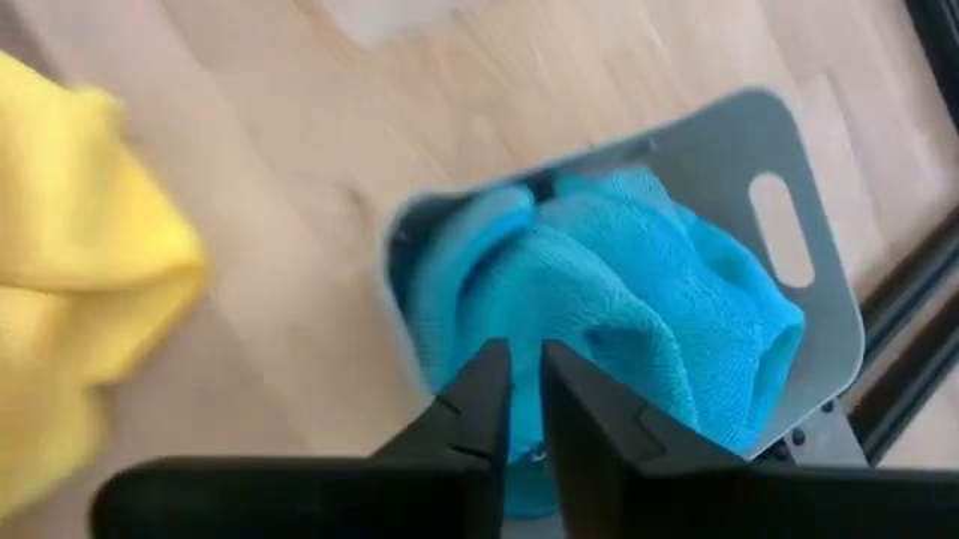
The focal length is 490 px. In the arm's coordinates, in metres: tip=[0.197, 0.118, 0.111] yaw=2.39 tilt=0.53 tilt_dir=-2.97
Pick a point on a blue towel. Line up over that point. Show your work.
Blue towel: at (594, 268)
Spot straight below the gripper: (467, 337)
Offset right in the picture: about 0.033 m
Offset up in the picture: about 0.022 m
Picture right, in the arm's axes = (cos(yaw), sin(yaw)) = (cos(2.39), sin(2.39)) = (-0.731, 0.683)
Picture up, in the arm's axes = (-sin(yaw), cos(yaw)) = (-0.683, -0.731)
Move = offset right * picture right + offset up * picture up = 0.033 * (-0.731, 0.683) + 0.022 * (-0.683, -0.731) = (-0.039, 0.006) m
Goal = tip + move = (0.197, 0.118) + (-0.039, 0.006) = (0.158, 0.124) m
Distance to move = sqrt((-0.039)^2 + 0.006^2) = 0.039 m
Already lined up (within 0.02 m)? 0.039 >= 0.02, so no
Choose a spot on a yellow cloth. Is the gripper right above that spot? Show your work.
Yellow cloth: at (101, 253)
Spot straight below the gripper: (467, 337)
Offset right in the picture: about -0.117 m
Offset up in the picture: about 0.028 m
Picture right, in the arm's axes = (cos(yaw), sin(yaw)) = (cos(2.39), sin(2.39)) = (-0.731, 0.683)
Picture up, in the arm's axes = (-sin(yaw), cos(yaw)) = (-0.683, -0.731)
Move = offset right * picture right + offset up * picture up = -0.117 * (-0.731, 0.683) + 0.028 * (-0.683, -0.731) = (0.066, -0.100) m
Goal = tip + move = (0.197, 0.118) + (0.066, -0.100) = (0.263, 0.018) m
Distance to move = sqrt(0.066^2 + (-0.100)^2) = 0.120 m
Lined up (within 0.02 m)? 0.120 >= 0.02, so no
